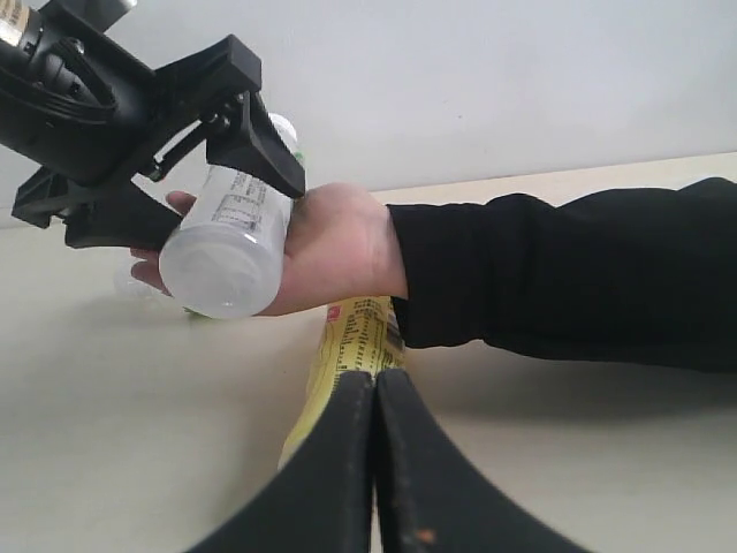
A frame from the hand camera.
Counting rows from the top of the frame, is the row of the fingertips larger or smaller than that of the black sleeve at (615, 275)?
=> larger
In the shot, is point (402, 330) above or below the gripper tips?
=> above
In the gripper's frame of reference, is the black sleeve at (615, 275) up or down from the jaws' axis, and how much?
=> 3.8cm down
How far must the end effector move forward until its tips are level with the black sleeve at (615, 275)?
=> 16.7cm
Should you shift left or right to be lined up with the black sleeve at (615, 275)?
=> right
